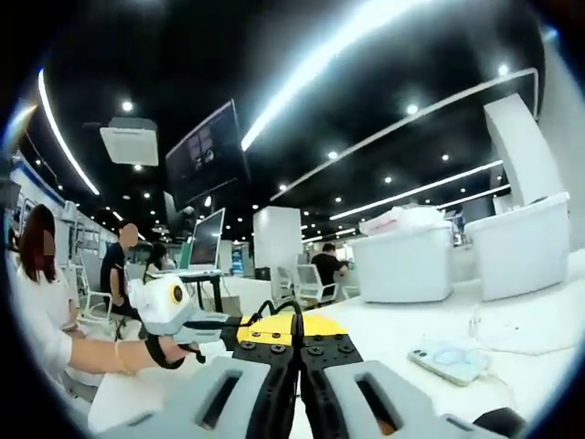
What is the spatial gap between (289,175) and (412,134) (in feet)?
9.03

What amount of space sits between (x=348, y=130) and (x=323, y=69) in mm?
1276

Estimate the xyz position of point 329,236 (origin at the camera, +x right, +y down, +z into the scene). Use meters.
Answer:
(0.778, 0.477, 5.696)

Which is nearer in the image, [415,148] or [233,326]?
[233,326]

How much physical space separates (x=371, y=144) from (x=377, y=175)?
4.012 ft

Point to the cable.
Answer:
[278,310]

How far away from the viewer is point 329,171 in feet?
13.75

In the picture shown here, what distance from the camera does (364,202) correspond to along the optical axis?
550.3cm

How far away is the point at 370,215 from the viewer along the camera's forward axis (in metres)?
5.57

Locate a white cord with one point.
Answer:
(537, 353)

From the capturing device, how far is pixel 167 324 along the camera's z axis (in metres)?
0.16

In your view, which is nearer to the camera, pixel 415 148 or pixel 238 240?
pixel 415 148

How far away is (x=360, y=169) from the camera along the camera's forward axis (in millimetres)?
4115

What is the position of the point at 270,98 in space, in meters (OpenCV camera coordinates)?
(-0.424, -1.559, 2.092)

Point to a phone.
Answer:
(448, 361)

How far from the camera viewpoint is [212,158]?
2.444 feet

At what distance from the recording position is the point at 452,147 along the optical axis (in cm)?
303.0

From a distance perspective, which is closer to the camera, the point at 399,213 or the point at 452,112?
the point at 399,213

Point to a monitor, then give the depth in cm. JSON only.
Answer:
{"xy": [207, 240], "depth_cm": 76.8}

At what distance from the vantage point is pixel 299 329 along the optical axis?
88mm

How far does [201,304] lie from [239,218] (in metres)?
4.48
